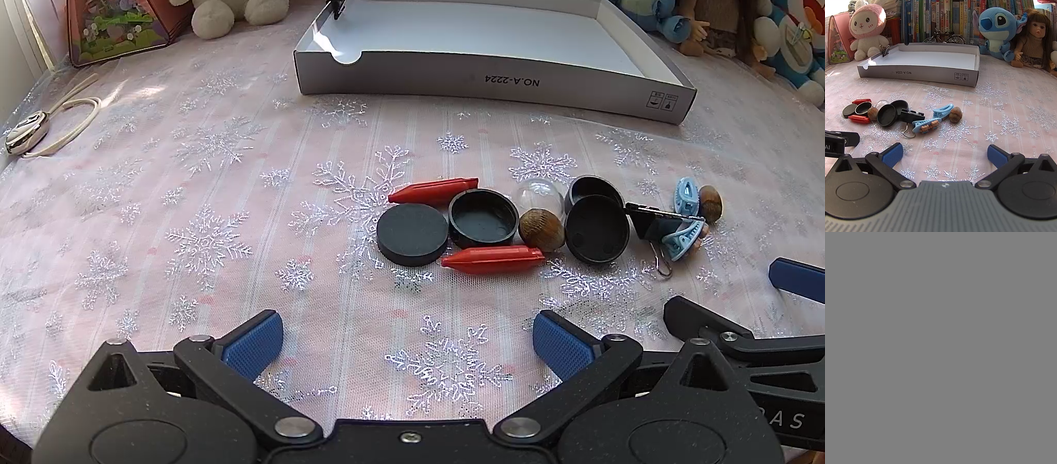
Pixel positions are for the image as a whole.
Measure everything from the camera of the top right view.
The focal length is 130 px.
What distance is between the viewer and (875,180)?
55 millimetres

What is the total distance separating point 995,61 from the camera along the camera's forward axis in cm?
37.9

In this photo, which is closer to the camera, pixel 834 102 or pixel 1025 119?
pixel 1025 119

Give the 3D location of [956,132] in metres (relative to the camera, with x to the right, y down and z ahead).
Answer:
(0.020, 0.022, 0.173)

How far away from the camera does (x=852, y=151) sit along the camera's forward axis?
0.485ft

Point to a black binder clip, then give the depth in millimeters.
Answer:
(912,117), 174 millimeters

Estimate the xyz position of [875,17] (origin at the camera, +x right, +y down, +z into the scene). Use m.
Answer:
(-0.248, -0.360, 0.345)

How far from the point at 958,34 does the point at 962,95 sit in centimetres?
38.0

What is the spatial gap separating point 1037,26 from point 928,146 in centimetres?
48.5

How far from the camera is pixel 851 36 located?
16.73 inches

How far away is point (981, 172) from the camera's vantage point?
0.435 feet

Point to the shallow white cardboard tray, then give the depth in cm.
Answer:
[919, 76], 26.1 cm

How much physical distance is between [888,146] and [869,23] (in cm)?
47.3

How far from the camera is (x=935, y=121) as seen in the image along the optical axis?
0.556 ft

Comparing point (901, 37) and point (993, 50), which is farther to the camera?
point (901, 37)

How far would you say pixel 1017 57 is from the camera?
0.333 metres

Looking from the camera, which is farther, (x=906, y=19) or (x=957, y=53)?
(x=906, y=19)

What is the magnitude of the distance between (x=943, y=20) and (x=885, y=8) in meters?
0.262

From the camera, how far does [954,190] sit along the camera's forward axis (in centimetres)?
5.3

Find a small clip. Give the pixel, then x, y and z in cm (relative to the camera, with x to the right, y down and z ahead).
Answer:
[885, 51], at (-18.6, -21.1, 38.0)
